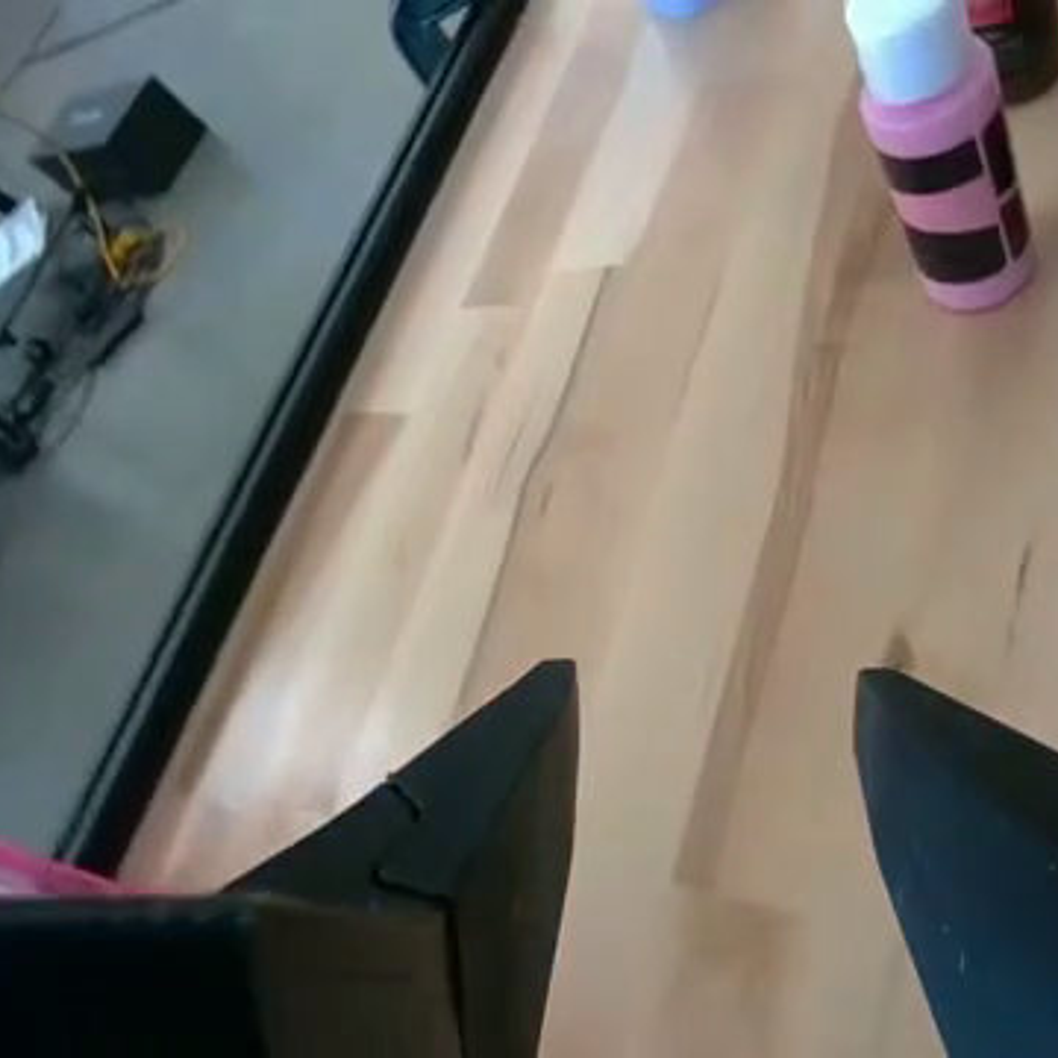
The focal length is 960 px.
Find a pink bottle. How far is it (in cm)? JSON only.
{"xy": [927, 63], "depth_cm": 22.4}
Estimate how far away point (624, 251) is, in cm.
38.5
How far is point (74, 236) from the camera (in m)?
2.892
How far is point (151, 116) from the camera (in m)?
2.833
